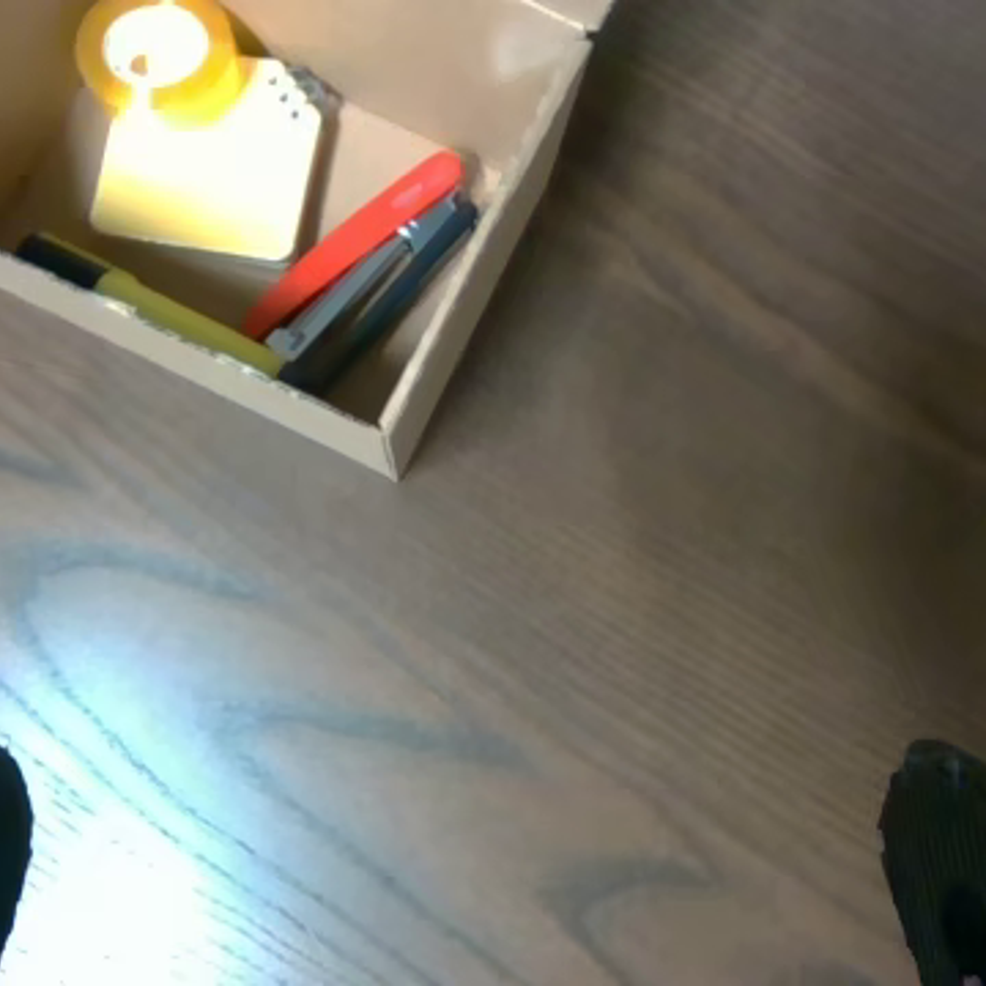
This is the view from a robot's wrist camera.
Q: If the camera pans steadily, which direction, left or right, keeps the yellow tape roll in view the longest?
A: left
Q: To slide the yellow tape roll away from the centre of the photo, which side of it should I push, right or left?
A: right
